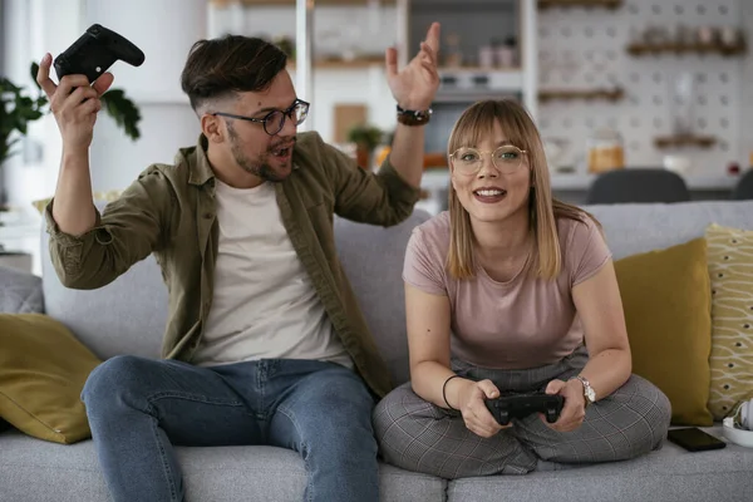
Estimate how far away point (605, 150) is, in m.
4.938
